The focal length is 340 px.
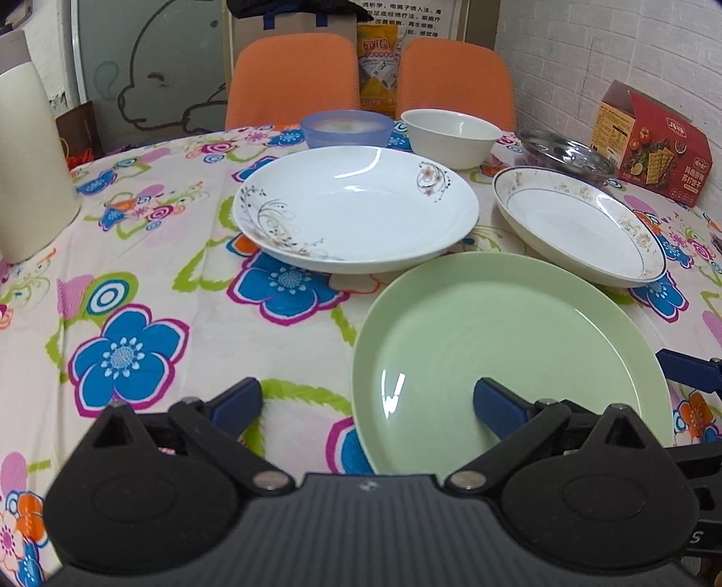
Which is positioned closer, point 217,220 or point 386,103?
point 217,220

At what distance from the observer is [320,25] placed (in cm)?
83.1

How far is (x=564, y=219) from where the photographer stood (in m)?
0.289

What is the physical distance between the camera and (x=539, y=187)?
0.300 meters

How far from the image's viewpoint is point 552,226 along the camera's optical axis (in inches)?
10.76

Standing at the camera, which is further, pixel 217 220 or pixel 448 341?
pixel 217 220

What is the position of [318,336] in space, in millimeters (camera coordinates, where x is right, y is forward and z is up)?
(-29, 177, -19)

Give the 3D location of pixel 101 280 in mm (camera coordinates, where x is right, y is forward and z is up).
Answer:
(-210, 197, 15)

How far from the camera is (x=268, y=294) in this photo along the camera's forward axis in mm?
197

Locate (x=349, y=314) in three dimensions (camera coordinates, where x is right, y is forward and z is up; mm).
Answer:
(-13, 189, -8)

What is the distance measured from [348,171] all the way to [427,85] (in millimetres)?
701

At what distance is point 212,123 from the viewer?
1207 mm

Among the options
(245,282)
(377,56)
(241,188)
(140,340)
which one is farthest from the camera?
(377,56)

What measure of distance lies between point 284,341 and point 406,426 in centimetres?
7.7

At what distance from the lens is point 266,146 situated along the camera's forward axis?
0.376 m

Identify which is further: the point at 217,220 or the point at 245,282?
the point at 217,220

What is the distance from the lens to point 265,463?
6.6 centimetres

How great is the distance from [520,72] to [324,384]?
1.292m

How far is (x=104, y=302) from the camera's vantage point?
182mm

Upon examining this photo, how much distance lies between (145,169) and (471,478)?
475mm

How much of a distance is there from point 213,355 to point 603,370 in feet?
0.738

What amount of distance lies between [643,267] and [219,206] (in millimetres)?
379

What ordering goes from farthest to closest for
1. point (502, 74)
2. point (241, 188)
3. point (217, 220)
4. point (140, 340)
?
point (502, 74), point (217, 220), point (241, 188), point (140, 340)
